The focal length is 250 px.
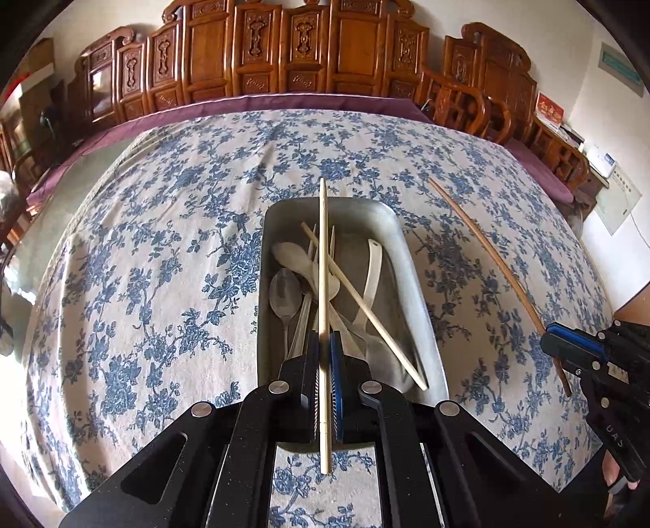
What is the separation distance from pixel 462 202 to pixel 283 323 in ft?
1.071

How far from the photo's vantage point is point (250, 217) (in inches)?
11.15

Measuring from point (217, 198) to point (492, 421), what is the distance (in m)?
0.413

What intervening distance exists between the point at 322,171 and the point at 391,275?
198 millimetres

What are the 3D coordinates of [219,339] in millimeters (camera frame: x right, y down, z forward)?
(-93, 56, 202)

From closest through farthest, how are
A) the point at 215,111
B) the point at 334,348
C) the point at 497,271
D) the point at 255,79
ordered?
the point at 334,348, the point at 497,271, the point at 215,111, the point at 255,79

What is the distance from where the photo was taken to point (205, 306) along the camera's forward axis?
217mm

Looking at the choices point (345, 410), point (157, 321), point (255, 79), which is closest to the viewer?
point (345, 410)

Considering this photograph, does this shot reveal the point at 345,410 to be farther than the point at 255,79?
No

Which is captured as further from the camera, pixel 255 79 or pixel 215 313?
pixel 255 79

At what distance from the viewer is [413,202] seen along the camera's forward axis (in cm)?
32.5

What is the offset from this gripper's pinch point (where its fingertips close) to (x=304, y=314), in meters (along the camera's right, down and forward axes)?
(-0.017, -0.002, 0.081)

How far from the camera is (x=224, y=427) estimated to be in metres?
0.067

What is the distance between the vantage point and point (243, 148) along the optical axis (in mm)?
379

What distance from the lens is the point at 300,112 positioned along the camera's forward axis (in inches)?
19.15

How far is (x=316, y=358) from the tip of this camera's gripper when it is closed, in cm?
3.3

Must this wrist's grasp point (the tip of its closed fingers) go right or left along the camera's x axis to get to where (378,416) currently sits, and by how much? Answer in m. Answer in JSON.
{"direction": "right", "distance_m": 0.017}

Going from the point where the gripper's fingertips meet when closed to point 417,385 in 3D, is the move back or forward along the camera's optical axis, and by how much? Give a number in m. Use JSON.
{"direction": "forward", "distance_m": 0.049}

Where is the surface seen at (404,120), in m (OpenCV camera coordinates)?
(0.200, -0.394, 0.519)

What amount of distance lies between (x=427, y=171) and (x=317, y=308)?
325 mm

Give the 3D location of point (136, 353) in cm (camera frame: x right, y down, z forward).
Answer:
(-18.1, 7.4, 18.2)

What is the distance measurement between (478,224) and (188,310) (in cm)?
39.0

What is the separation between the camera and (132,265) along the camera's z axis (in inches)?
9.21

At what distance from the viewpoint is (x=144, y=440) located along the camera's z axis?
13.8cm

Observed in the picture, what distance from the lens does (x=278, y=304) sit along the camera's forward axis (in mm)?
217

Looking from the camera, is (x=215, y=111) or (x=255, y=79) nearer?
(x=215, y=111)

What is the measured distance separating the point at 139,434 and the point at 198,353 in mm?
103
